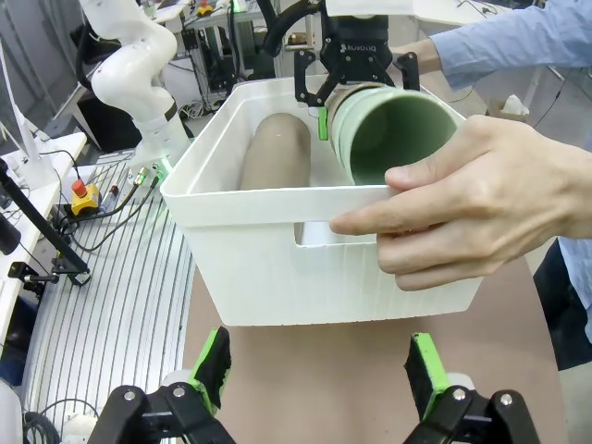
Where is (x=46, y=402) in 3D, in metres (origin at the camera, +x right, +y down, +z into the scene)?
(-0.558, 0.377, 0.508)

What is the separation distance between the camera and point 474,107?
225.0 centimetres

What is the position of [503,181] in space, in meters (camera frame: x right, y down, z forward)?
(0.094, -0.023, 0.134)

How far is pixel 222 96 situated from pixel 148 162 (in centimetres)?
173.4

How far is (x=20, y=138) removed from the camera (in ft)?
2.11

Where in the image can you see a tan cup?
(276,154)

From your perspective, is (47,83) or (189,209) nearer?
(189,209)

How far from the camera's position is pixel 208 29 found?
7.034 feet

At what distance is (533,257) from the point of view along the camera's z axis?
4.759 ft

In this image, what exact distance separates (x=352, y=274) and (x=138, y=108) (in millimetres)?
631

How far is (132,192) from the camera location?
0.79 metres

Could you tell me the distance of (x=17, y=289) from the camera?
1.876 ft

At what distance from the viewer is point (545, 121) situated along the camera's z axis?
2.16 metres

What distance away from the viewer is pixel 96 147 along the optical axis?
2.11 meters

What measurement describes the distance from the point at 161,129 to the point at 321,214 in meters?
0.67

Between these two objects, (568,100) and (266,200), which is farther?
(568,100)

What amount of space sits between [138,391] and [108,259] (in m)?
0.78
